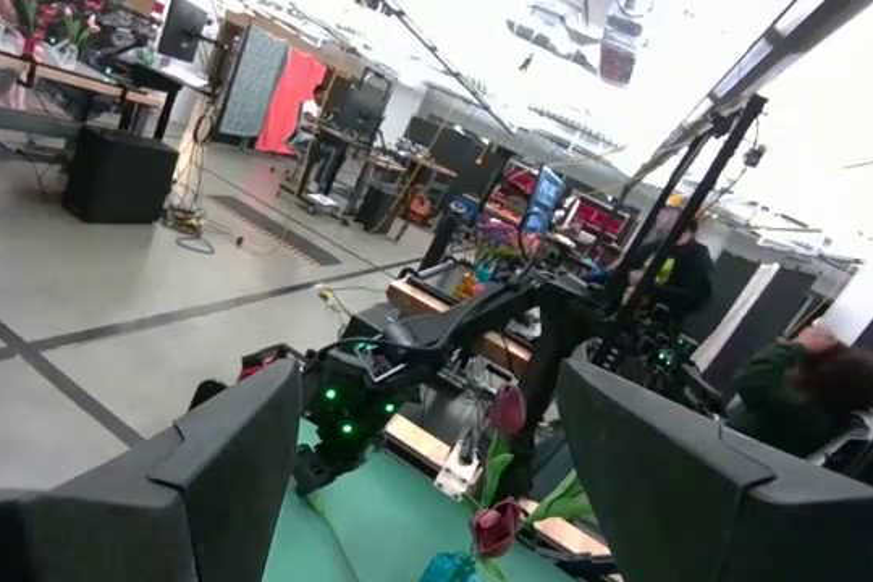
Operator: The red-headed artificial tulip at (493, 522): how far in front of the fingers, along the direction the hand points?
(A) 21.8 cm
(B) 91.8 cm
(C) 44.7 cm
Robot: A
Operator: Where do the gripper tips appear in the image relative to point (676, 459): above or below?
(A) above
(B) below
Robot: A
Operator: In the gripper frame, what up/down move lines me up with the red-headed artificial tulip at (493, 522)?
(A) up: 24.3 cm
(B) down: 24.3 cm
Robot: B
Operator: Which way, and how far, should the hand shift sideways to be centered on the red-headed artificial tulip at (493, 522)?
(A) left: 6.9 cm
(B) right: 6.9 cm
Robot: B
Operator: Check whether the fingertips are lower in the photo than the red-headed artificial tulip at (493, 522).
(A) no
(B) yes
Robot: A
